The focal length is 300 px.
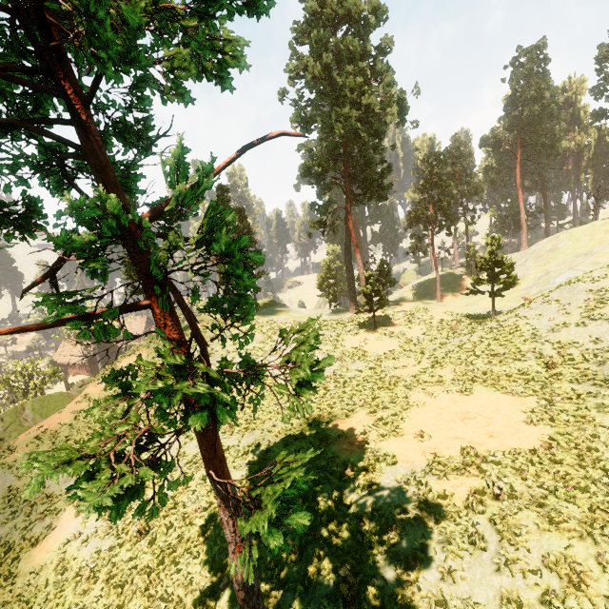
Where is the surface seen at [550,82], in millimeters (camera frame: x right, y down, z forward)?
(42915, -38765, 53125)

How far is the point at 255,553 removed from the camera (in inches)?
87.6

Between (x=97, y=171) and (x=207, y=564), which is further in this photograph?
(x=207, y=564)

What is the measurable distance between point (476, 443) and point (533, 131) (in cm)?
6935

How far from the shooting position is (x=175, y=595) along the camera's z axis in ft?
35.2

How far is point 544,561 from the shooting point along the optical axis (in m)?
7.57

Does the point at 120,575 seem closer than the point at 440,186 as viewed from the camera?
Yes

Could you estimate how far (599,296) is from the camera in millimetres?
18328

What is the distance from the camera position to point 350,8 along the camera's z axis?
31.6m

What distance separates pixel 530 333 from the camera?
62.8 feet

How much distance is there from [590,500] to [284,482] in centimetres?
1143

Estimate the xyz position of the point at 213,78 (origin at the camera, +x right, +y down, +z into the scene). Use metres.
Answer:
(-1.51, -3.76, 5.07)

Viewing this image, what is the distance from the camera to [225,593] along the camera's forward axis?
33.9ft

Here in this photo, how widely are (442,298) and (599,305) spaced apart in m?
36.2

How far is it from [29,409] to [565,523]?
115 feet

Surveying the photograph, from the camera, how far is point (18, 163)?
6.36 m

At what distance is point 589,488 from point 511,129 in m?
72.0

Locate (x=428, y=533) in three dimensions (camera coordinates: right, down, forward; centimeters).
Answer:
(388, 716, 952)

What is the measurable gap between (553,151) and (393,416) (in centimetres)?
6576

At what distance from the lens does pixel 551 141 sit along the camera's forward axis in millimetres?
59906

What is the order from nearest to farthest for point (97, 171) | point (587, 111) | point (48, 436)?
point (97, 171) < point (48, 436) < point (587, 111)

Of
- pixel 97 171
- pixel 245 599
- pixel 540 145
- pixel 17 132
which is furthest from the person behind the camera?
pixel 540 145

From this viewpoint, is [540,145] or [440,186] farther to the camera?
[540,145]
